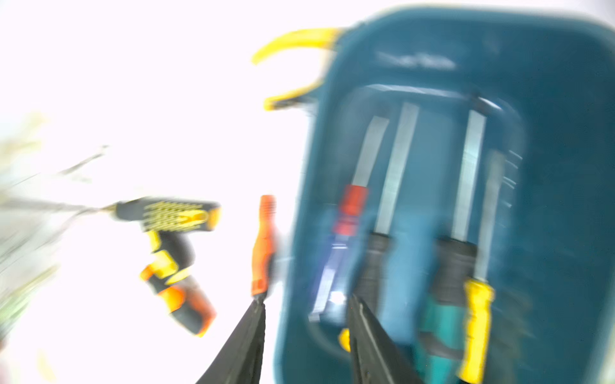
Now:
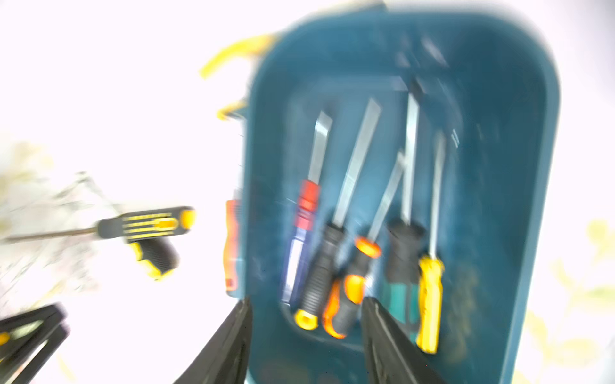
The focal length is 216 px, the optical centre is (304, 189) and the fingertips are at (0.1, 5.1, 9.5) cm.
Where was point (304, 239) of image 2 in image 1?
[345, 246]
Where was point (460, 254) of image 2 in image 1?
[512, 278]
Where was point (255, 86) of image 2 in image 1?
[332, 71]
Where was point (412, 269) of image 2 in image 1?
[464, 291]
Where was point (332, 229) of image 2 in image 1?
[377, 239]
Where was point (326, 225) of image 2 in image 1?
[369, 234]
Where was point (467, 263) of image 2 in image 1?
[519, 288]
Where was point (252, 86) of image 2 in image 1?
[329, 71]
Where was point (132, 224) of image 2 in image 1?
[155, 210]
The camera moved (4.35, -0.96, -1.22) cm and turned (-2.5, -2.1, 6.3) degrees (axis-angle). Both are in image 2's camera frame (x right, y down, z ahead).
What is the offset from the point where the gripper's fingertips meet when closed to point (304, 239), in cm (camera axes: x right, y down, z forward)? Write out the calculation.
Match in image 1: (345, 246)
Lens distortion: small
Without the rotation = (345, 246) rotated by (2.5, 2.1, -6.3) degrees = (358, 231)
Shift in x = 358 − 304 = 54 px
Pixels from centre = 358 − 304 = 54 px
Depth = (focal length × move right − pixels from centre × move ahead) / shift = (216 × 4.35 − 54 × (-1.22)) / 54 = (939.6 − (-65.88)) / 54 = 1005.48 / 54 = 18.6 cm
Right of the camera ≈ 0.0 cm
Down from the camera ≈ 4.1 cm
From the fingertips = (right, down, depth) − fingertips = (0.0, 4.1, 18.6) − (0.1, 5.1, 9.5) = (-0.1, -1.0, 9.1) cm
If I closed now, would that point be between the fingertips? no
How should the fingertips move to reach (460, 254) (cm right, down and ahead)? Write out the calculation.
Match in image 1: (512, 278)
Lens distortion: small
Without the rotation = (512, 278) rotated by (2.5, 2.1, -6.3) degrees = (533, 246)
Shift in x = 533 − 460 = 73 px
Pixels from centre = 533 − 304 = 229 px
Depth = (focal length × move right − pixels from centre × move ahead) / shift = (216 × 4.35 − 229 × (-1.22)) / 73 = (939.6 − (-279.38)) / 73 = 1218.98 / 73 = 16.7 cm
Right of the camera ≈ 12.2 cm
Down from the camera ≈ 4.7 cm
From the fingertips = (right, down, depth) − fingertips = (12.2, 4.7, 16.7) − (0.1, 5.1, 9.5) = (12.1, -0.4, 7.2) cm
If I closed now, would that point be between the fingertips? no
